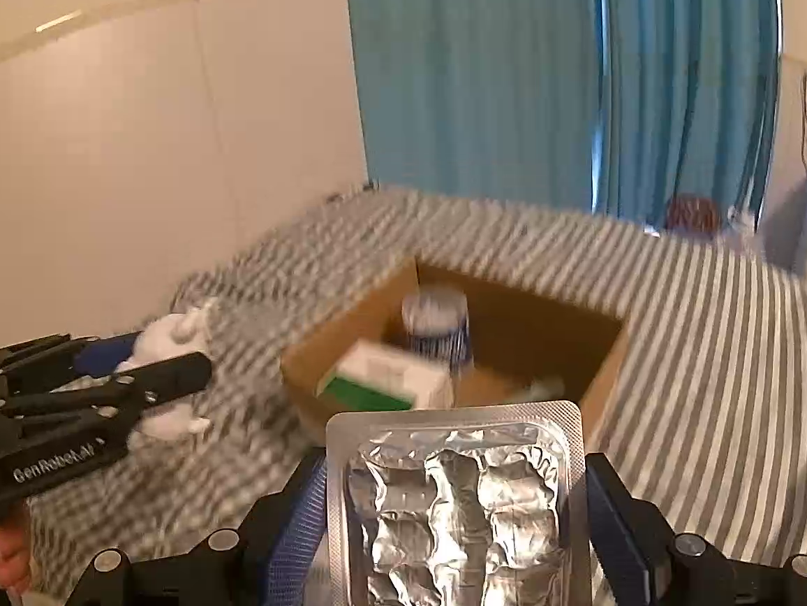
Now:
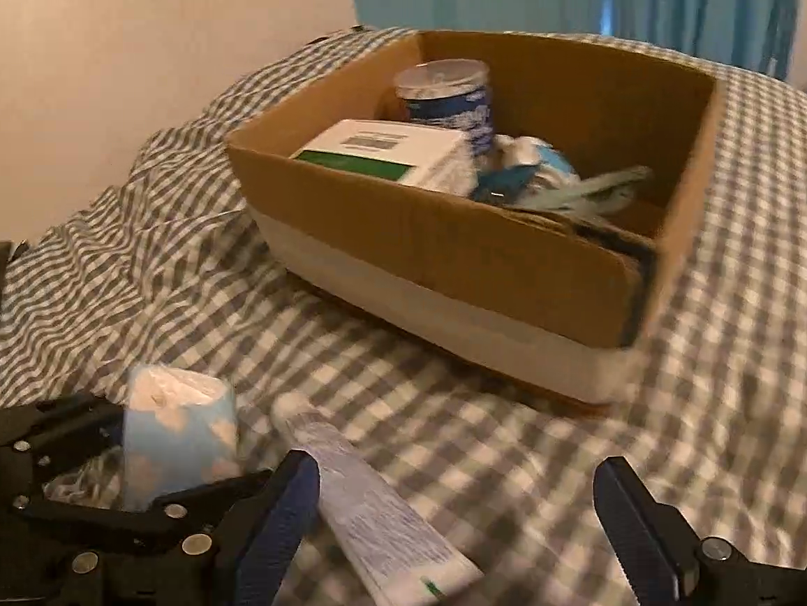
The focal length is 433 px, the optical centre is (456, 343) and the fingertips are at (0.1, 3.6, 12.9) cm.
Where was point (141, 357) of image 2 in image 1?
[206, 494]
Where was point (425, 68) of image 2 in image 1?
[421, 293]
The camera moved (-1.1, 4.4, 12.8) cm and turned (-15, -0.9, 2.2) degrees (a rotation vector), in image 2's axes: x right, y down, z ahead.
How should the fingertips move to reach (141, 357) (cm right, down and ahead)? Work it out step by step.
In image 1: (206, 494)
Lens distortion: too large to triangulate
Depth by eye ~ 23.9 cm
Right of the camera ~ -21.7 cm
Down from the camera ~ 0.9 cm
From the fingertips = (right, down, depth) - fingertips = (-21.7, 0.9, 23.9) - (0.1, 3.6, 12.9) = (-21.8, -2.7, 11.0) cm
Between the fingers? no
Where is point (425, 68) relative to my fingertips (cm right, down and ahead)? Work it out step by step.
In image 1: (421, 293)
Lens distortion: too large to triangulate
Depth by eye ~ 25.4 cm
Right of the camera ~ -2.2 cm
Down from the camera ~ -18.9 cm
From the fingertips = (right, down, depth) - fingertips = (-2.2, -18.9, 25.4) - (0.1, 3.6, 12.9) = (-2.3, -22.5, 12.5) cm
Between the fingers? no
